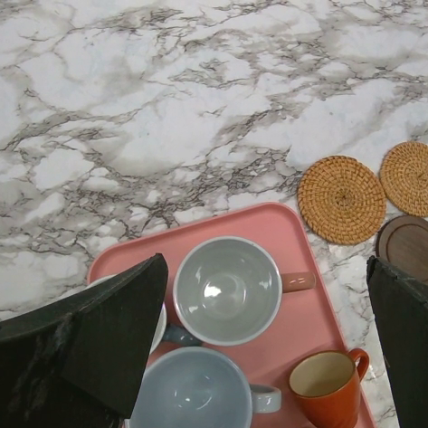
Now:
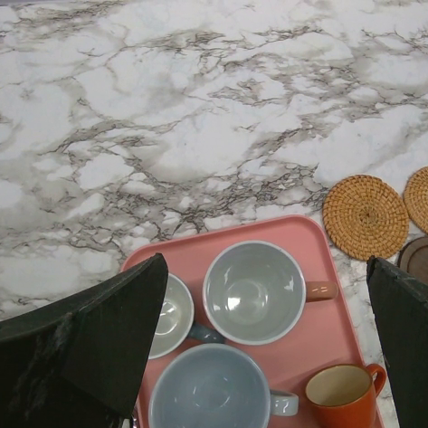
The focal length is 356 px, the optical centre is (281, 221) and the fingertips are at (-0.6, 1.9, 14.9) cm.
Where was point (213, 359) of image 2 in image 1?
[190, 362]
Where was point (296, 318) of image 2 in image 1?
[273, 313]
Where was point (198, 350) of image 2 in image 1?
[174, 355]
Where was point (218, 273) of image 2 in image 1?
[190, 272]
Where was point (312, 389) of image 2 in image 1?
[296, 380]
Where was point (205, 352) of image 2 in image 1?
[182, 356]
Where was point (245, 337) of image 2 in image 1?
[222, 338]
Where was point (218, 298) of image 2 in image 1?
[192, 298]
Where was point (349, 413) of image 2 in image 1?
[334, 402]
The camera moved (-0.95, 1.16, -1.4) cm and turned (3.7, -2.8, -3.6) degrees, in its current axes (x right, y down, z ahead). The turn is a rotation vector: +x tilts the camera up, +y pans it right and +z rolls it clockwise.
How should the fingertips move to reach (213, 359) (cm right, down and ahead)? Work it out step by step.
Same point in image 1: (190, 362)
Lens distortion: small
Without the rotation = (190, 362) rotated by (-3.7, 2.8, 3.6) degrees = (197, 382)
Shift in y = 382 - 359 = 23 px
Pixels from centre = 382 - 221 = 161 px
Depth = (focal length * move down - pixels from centre * move ahead) / shift = (356 * 1.16 - 161 * (-1.4)) / 23 = (412.96 - (-225.4)) / 23 = 638.36 / 23 = 27.8 cm
Right of the camera = (x - centre x) * depth / focal length = (213 - 281) * 27.8 / 356 = -5.3 cm
Down from the camera = (y - centre y) * depth / focal length = (359 - 221) * 27.8 / 356 = 10.8 cm
From the fingertips = (right, down, depth) - fingertips = (-5.3, 10.8, 27.8) - (-0.6, 1.9, 14.9) = (-4.7, 8.9, 12.9) cm
If I closed now, would that point be between the fingertips? no
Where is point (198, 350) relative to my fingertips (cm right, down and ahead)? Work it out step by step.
Same point in image 1: (174, 355)
Lens distortion: small
Without the rotation = (174, 355) rotated by (-3.7, 2.8, 3.6) degrees = (181, 373)
Shift in y = 373 - 350 = 23 px
Pixels from centre = 373 - 221 = 152 px
Depth = (focal length * move down - pixels from centre * move ahead) / shift = (356 * 1.16 - 152 * (-1.4)) / 23 = (412.96 - (-212.8)) / 23 = 625.76 / 23 = 27.2 cm
Right of the camera = (x - centre x) * depth / focal length = (198 - 281) * 27.2 / 356 = -6.3 cm
Down from the camera = (y - centre y) * depth / focal length = (350 - 221) * 27.2 / 356 = 9.9 cm
From the fingertips = (right, down, depth) - fingertips = (-6.3, 9.9, 27.2) - (-0.6, 1.9, 14.9) = (-5.7, 8.0, 12.3) cm
If I closed now, would that point be between the fingertips? no
